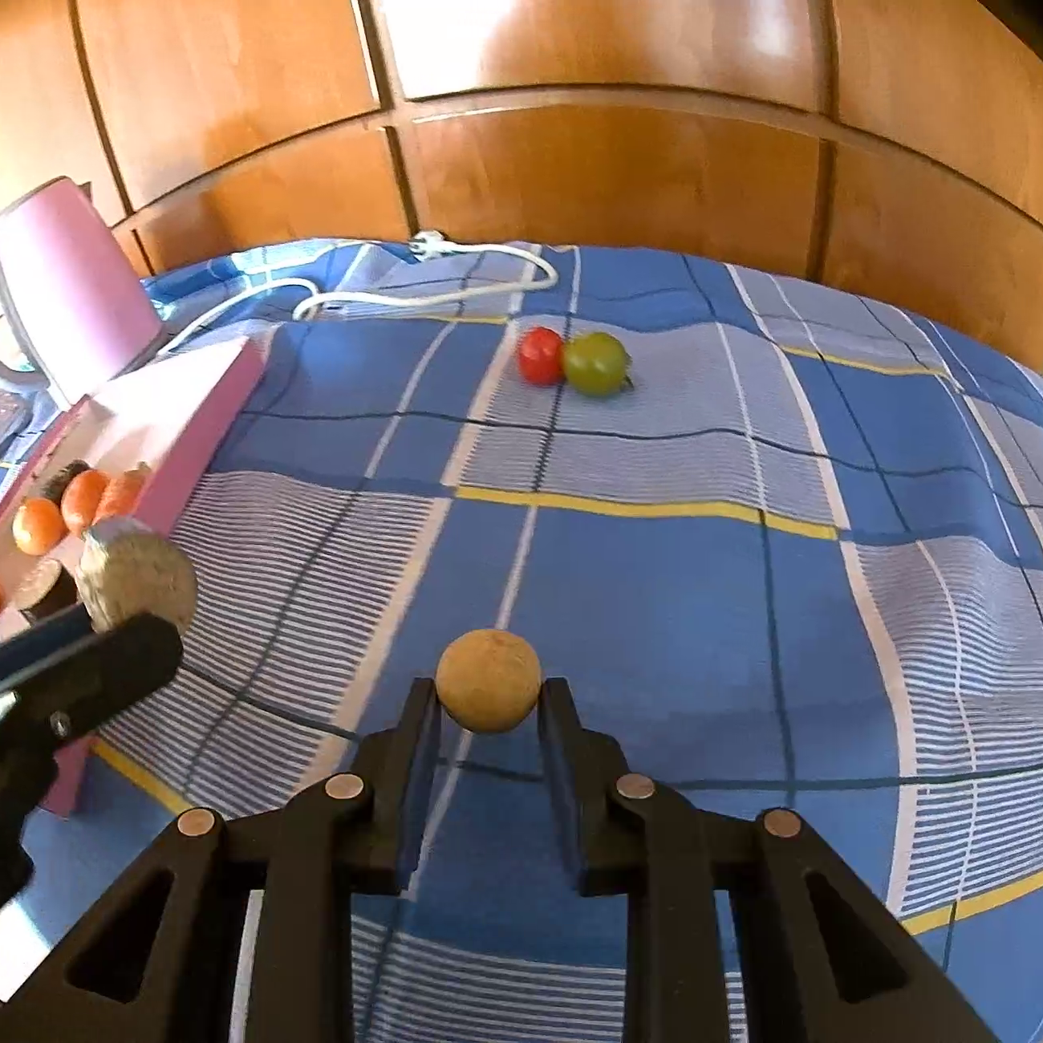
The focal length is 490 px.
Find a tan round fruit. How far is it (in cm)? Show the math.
Location: (487, 671)
Edges: (435, 680), (541, 680)
Size in the image = 541 - 435 = 106 px
True size ≈ 2.5 cm
Distance from the camera = focal length × true size / size in the image = 490 × 2.5 / 106 = 11.6 cm
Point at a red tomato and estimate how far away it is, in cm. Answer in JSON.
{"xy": [540, 346], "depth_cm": 23.4}
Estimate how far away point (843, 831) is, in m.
0.095
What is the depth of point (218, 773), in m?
0.134
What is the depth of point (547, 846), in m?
0.114
